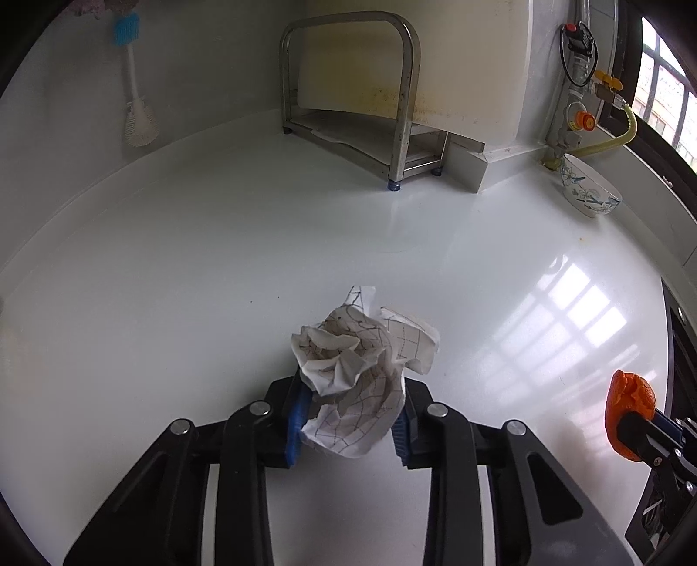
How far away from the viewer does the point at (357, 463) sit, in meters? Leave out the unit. 0.104
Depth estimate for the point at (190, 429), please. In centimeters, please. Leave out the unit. 6.4
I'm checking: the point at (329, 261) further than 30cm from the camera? nope
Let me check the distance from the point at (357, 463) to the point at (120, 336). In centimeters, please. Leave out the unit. 16.9
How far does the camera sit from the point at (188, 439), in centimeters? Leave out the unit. 6.0
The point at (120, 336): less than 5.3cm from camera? nope
